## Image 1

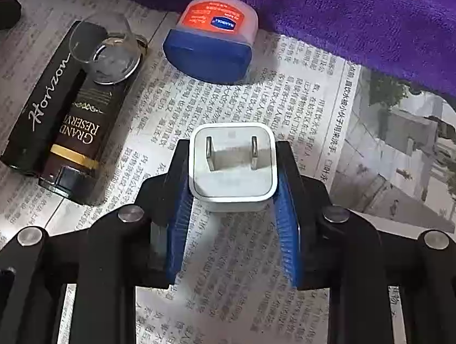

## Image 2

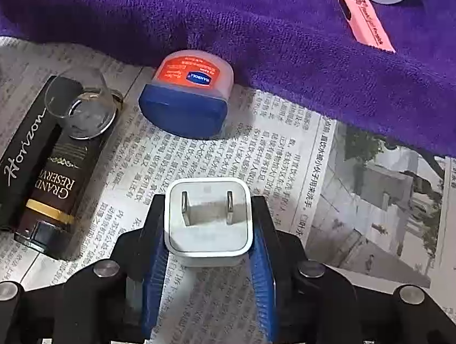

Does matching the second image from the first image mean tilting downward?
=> no
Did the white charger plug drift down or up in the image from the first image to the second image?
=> down
